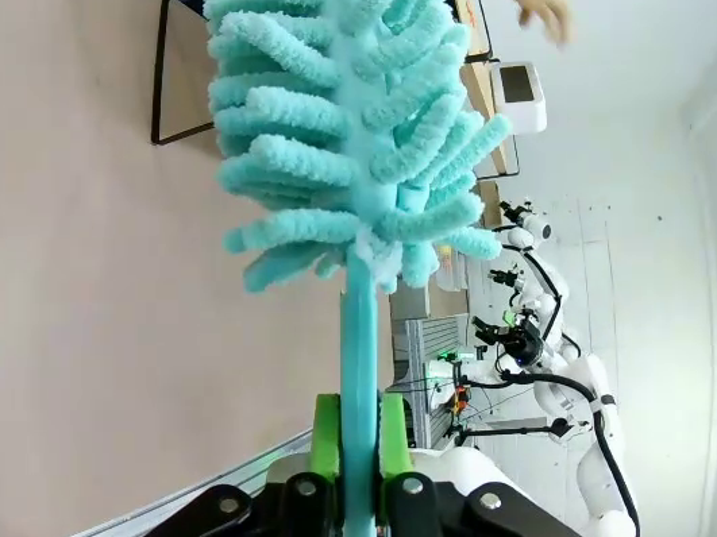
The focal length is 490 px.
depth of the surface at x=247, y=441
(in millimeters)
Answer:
Around 615mm
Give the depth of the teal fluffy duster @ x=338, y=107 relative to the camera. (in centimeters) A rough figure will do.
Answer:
Around 11cm
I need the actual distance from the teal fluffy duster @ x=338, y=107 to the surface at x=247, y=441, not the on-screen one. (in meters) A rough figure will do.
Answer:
Around 0.59m
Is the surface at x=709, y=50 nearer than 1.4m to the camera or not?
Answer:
No
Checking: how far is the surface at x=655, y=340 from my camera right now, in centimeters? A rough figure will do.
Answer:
Around 317cm
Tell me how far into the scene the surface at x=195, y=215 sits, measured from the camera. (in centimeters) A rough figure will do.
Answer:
Around 58cm
